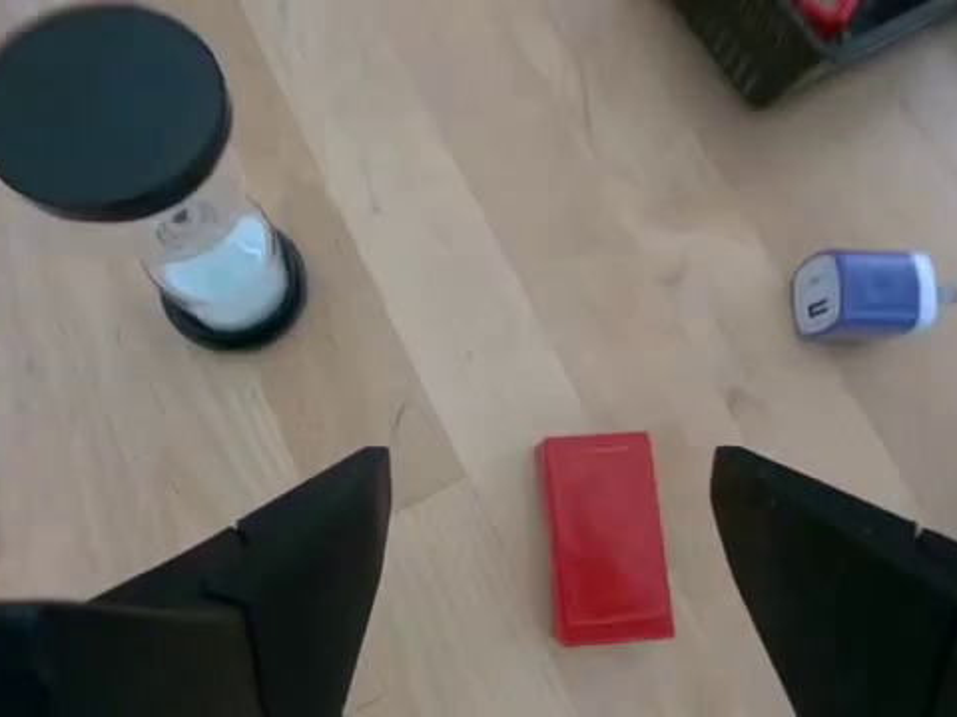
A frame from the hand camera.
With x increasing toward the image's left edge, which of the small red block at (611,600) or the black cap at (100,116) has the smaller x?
The small red block.
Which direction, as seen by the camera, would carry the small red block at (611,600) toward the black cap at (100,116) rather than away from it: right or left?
Left.
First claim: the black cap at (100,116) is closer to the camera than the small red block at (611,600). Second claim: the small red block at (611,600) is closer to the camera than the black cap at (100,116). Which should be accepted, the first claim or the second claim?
The first claim.
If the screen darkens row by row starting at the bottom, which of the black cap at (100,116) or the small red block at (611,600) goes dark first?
The small red block.
